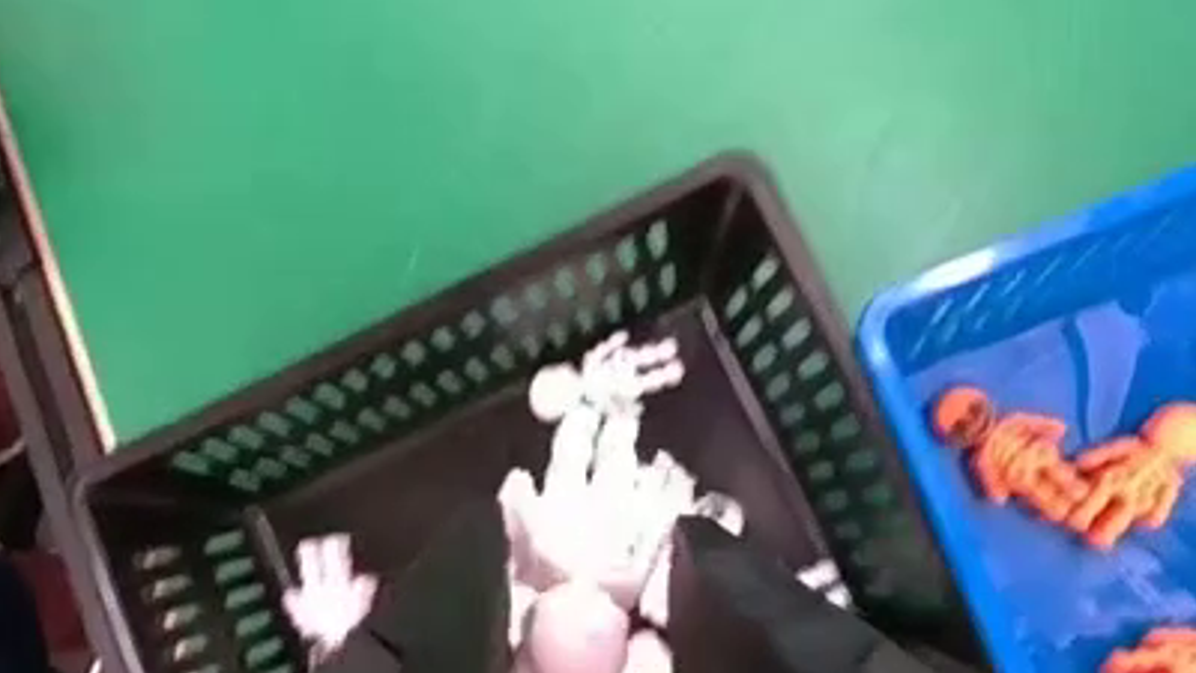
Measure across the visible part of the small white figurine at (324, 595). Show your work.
Physical span: about 2.2 cm
Edge pixels: (287, 613), (368, 575)
Span in pixels = sqrt((368 - 287)^2 + (613 - 575)^2) = 89 px
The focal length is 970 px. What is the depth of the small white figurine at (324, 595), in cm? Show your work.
Depth = focal length * physical span / span in pixels = 970 * 2.2 / 89 = 24.0 cm
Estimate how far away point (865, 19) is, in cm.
22.6
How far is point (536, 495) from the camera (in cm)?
22.1
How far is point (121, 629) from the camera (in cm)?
19.0
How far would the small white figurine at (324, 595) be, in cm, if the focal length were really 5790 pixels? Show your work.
Depth = focal length * physical span / span in pixels = 5790 * 2.2 / 89 = 143.1 cm
